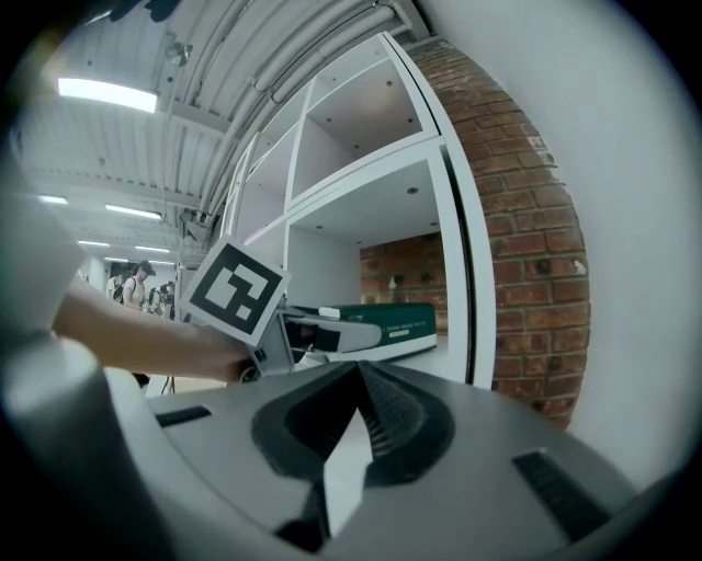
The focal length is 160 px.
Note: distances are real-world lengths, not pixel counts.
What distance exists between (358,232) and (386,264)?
0.633 feet

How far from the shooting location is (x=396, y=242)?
0.49 meters

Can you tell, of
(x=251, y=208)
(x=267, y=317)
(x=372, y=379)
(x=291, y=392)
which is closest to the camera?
(x=291, y=392)

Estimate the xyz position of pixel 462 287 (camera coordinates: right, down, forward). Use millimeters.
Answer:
(88, 6, 120)

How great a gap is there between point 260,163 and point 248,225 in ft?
0.81

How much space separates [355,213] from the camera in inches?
10.37

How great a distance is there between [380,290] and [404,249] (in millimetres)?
149

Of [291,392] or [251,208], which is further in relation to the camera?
[251,208]

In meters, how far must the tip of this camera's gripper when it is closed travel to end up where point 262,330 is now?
0.06

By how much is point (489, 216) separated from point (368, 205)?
0.34m

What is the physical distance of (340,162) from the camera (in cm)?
43.0

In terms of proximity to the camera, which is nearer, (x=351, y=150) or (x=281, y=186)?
(x=351, y=150)

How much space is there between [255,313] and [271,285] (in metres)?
0.03

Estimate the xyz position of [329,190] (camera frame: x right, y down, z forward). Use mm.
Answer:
(-37, -136, 231)

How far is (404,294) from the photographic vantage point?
469mm

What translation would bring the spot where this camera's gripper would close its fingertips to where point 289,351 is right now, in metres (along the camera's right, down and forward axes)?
(-0.047, 0.006, 0.018)

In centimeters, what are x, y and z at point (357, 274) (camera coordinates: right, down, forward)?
(0.8, -1.4, 45.3)

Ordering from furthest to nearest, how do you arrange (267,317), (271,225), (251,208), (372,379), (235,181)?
(235,181) > (251,208) > (271,225) > (267,317) > (372,379)

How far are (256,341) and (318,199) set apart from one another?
22.4cm

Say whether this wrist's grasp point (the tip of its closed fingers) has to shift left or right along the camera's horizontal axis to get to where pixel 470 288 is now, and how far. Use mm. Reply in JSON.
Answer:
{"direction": "right", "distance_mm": 106}

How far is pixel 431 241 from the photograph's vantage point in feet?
1.40

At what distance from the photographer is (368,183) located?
188mm

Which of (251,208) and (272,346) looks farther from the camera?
(251,208)

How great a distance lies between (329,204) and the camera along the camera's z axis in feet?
0.77

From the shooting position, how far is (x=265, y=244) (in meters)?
0.46

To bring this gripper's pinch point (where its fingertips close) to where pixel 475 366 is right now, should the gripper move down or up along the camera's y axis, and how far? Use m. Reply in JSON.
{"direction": "down", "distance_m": 0.020}

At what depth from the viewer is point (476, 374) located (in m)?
0.11
